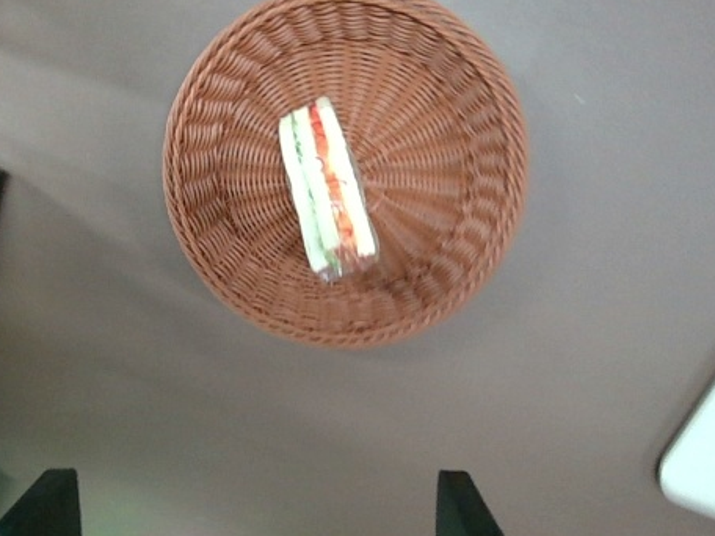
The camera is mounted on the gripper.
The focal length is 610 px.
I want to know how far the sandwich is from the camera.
~45.8 centimetres

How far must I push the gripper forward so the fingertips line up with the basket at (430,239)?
~38.9 centimetres

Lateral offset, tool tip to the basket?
right 12.3 centimetres

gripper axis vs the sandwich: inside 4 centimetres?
no

